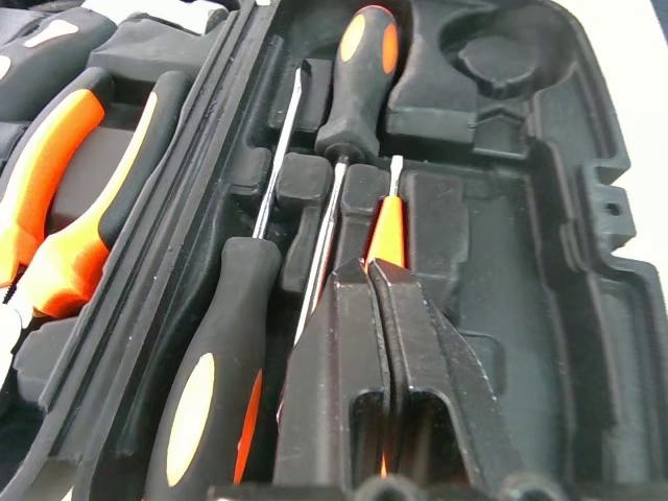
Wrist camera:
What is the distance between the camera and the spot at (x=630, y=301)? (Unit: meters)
~0.115 m

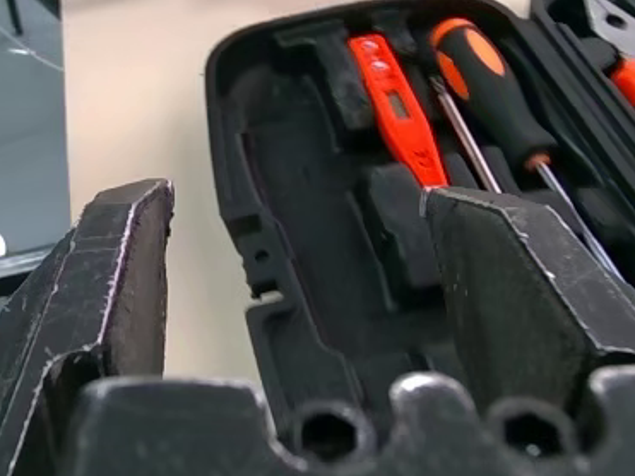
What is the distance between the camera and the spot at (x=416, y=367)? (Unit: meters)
~0.218 m

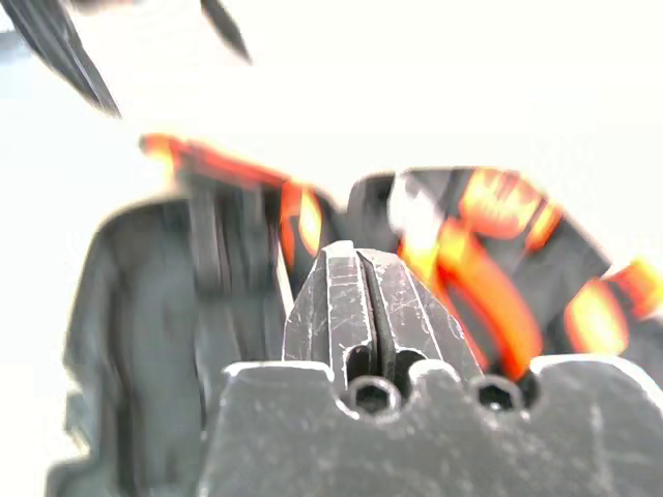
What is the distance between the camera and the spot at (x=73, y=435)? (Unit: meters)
~0.184 m

